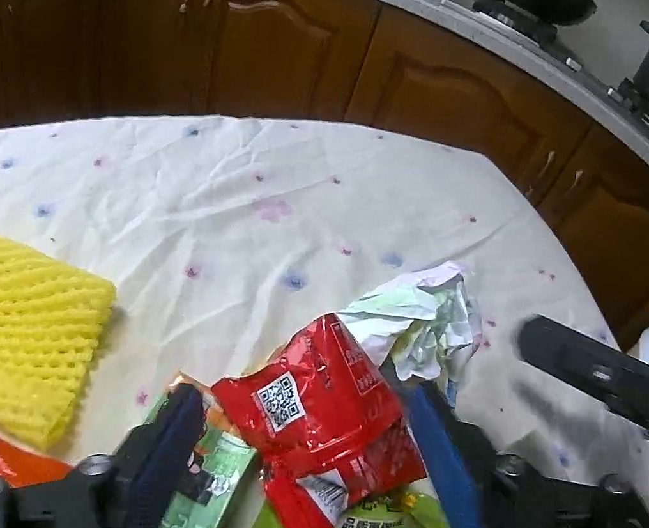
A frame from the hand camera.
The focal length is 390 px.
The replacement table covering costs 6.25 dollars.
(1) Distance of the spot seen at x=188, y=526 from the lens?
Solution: About 0.109 m.
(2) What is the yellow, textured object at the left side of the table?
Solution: It appears to be a sponge cloth used for cleaning.
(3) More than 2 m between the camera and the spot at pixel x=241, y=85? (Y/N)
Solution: N.
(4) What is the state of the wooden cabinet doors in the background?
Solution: Shut
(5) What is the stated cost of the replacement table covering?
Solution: The replacement table covering costs 6.25 dollars.
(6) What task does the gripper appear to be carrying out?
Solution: The gripper appears to be picking up discarded wrappers from a table.
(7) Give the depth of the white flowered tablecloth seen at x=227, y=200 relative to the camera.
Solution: About 0.259 m.
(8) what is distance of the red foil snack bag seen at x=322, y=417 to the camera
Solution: About 0.120 m.
